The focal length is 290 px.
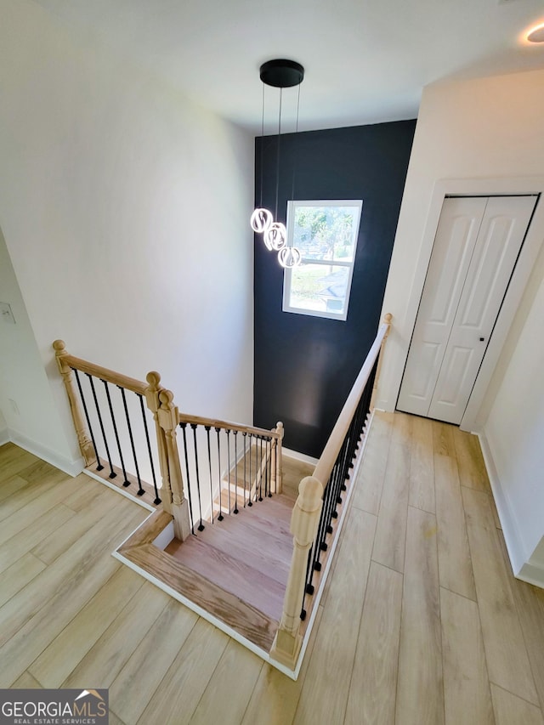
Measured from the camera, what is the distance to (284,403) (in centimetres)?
448

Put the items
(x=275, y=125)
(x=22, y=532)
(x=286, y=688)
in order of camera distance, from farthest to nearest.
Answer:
(x=275, y=125)
(x=22, y=532)
(x=286, y=688)

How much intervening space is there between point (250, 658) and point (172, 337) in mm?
2343

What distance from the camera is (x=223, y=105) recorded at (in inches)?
102

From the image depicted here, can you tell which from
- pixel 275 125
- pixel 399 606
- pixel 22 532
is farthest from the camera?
pixel 275 125

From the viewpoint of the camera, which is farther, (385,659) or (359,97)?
(359,97)

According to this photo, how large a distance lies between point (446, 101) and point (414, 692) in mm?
3403

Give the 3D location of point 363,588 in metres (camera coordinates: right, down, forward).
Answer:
(0.45, 1.12, 1.45)

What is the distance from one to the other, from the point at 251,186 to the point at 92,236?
2274 mm

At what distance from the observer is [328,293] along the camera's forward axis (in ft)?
12.3

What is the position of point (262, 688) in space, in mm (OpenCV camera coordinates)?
(-37, 1247, 1121)

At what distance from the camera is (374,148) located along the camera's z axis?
298 centimetres

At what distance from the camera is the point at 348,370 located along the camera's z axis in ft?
12.8

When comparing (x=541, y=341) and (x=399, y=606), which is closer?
(x=399, y=606)

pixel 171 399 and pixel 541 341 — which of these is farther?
pixel 541 341

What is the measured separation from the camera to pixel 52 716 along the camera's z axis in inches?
42.3

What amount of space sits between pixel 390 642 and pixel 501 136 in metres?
3.12

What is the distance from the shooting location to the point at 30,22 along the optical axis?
1.43 metres

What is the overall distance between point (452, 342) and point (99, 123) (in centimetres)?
313

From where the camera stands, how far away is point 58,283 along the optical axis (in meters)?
1.78

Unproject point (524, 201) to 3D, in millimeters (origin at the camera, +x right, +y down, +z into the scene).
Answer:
(1864, -1184, 2158)

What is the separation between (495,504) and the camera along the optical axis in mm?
1927

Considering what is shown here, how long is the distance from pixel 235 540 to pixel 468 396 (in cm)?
238
